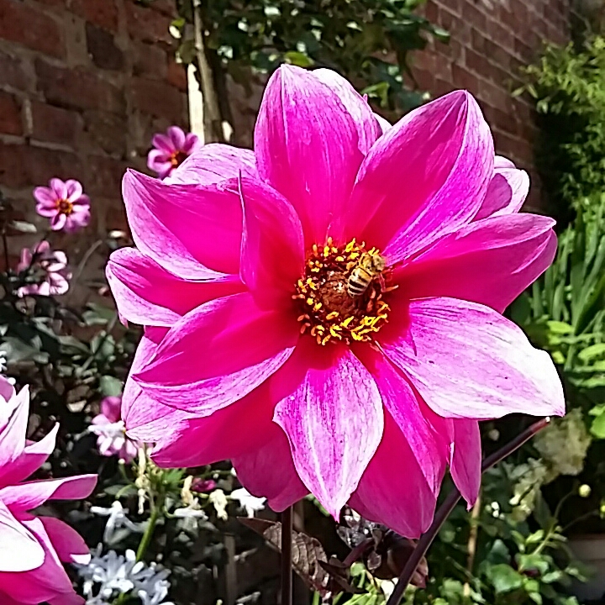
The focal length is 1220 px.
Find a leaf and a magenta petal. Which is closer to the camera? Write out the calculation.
Leaf: pixel (302, 556), depth ≈ 38.3 cm
Magenta petal: pixel (473, 362), depth ≈ 30.5 cm
Compare the depths: 30.5 < 38.3
Closer to the camera: magenta petal
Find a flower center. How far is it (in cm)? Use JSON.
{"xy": [343, 293], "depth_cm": 32.5}
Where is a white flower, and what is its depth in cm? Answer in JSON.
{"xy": [115, 520], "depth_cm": 60.3}
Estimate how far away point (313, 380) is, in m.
0.31
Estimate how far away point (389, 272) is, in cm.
32.9
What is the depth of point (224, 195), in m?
0.31
